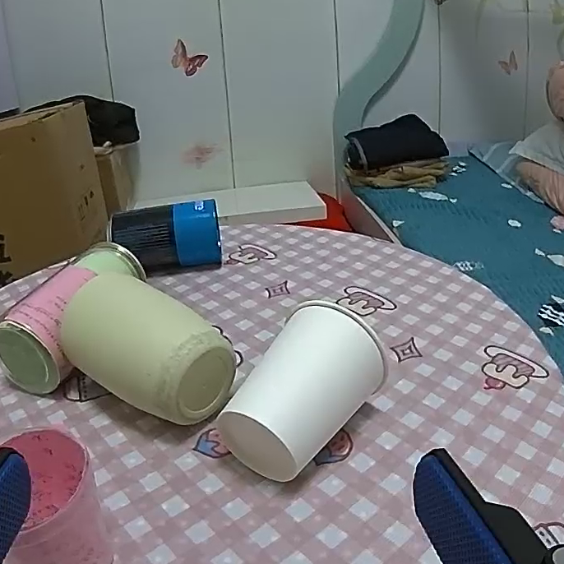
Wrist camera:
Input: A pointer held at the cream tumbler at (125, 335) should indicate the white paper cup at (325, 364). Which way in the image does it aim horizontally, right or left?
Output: Right.
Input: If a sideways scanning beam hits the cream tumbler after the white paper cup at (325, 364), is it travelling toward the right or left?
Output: Left.
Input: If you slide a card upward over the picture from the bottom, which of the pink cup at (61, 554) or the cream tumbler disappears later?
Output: The cream tumbler.
